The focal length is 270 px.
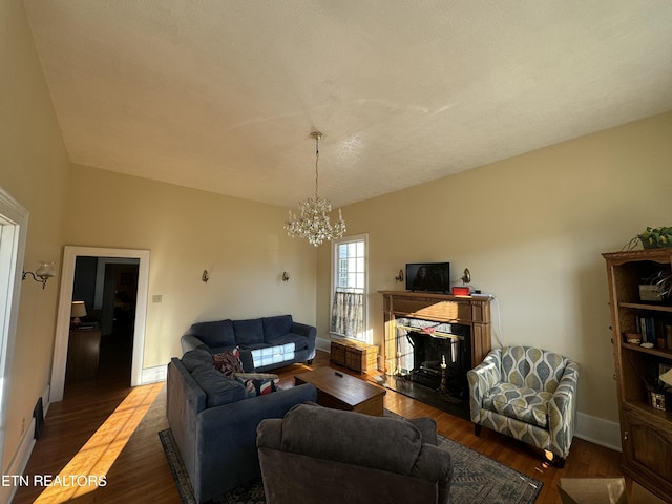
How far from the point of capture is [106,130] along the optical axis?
2.96 meters

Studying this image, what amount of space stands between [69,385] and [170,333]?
4.64 ft

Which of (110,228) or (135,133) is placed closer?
(135,133)

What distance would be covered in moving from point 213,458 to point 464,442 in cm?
239

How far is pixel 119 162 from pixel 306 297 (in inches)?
164

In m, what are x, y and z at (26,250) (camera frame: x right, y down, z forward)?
(-2.37, -0.01, 2.06)

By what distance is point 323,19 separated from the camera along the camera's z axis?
1.63m

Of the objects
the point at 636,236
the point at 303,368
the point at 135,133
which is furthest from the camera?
the point at 303,368

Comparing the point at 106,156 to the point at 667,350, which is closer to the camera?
the point at 667,350

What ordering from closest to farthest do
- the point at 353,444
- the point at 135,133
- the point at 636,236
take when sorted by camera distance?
the point at 353,444
the point at 636,236
the point at 135,133

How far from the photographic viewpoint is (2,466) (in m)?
1.72

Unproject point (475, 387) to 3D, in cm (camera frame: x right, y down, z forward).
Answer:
(147, 143, 283)

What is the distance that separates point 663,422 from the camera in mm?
2035

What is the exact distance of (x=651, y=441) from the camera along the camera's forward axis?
2117 millimetres

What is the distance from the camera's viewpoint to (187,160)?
3658 millimetres

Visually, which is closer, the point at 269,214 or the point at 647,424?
the point at 647,424

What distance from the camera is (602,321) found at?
9.09ft

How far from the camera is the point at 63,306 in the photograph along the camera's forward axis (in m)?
3.67

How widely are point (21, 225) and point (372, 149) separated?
125 inches

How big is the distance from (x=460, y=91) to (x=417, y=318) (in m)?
3.13

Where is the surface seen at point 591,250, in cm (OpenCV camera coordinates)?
(272, -2, 285)

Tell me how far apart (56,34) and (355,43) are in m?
1.97

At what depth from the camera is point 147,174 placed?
4.27 metres
